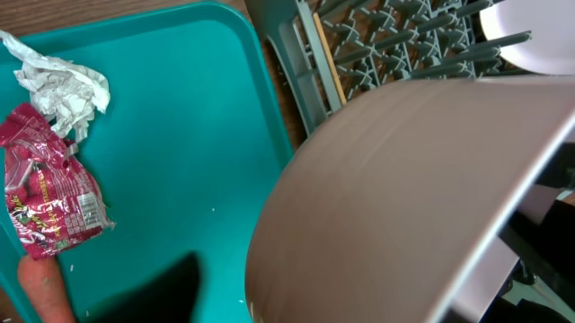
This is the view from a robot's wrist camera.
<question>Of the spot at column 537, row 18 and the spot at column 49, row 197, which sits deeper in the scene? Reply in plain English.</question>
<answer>The spot at column 537, row 18 lies farther out.</answer>
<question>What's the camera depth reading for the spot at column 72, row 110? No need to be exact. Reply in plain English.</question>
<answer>The camera is 0.23 meters from the spot at column 72, row 110.</answer>
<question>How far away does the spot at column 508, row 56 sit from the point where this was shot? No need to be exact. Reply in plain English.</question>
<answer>I'd estimate 0.38 meters.</answer>
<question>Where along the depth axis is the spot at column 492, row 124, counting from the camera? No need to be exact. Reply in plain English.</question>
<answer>Depth: 0.06 meters.</answer>
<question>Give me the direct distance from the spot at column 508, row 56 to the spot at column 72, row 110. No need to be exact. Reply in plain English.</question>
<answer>About 0.49 meters, straight-line.</answer>
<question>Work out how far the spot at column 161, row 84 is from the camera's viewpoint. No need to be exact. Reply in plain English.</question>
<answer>Looks like 0.30 meters.</answer>
